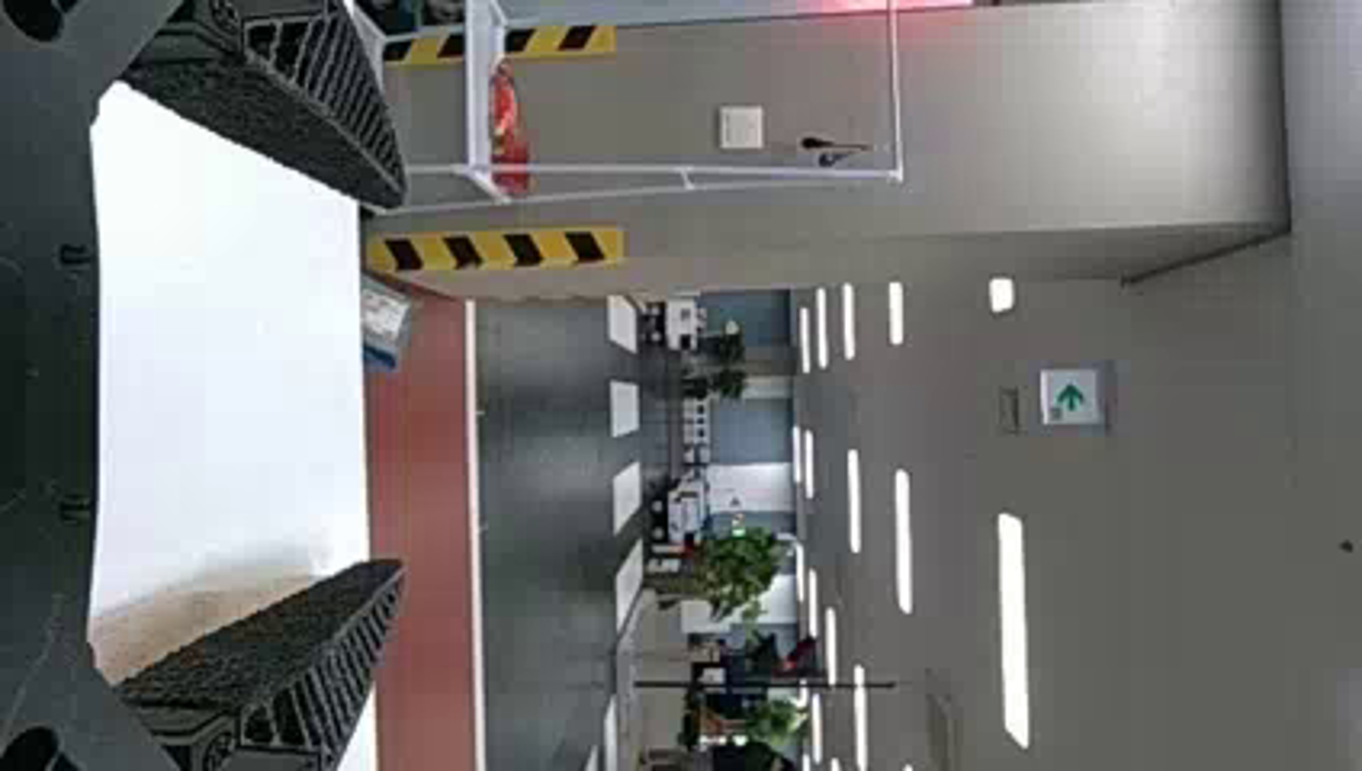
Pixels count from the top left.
The plant at <740, 557> sits 8.41 m from the camera.
The plant at <740, 557> has a width of 0.92 m.
